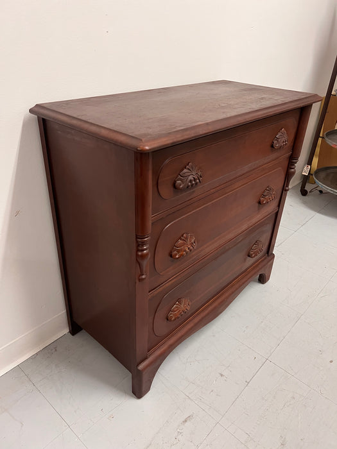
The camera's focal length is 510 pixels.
| the carved wood ornament located at (142,254) ↔ the dresser top located at (171,111) distance | 0.5 m |
| the dresser side panel located at (96,232) → the top drawer located at (218,158) length | 0.5 m |
| est. distance the spot at pixel (133,340) to the spot at pixel (92,359) | 0.4 m |
| the spot at pixel (62,21) to the spot at pixel (99,59) straight line | 0.2 m |
| the carved wood ornament located at (142,254) observed depth | 1.6 m |
| nearest to cam (the dresser side panel|the spot at pixel (92,359)) | The dresser side panel |
| the top drawer located at (218,158) distance to camera | 1.8 m |
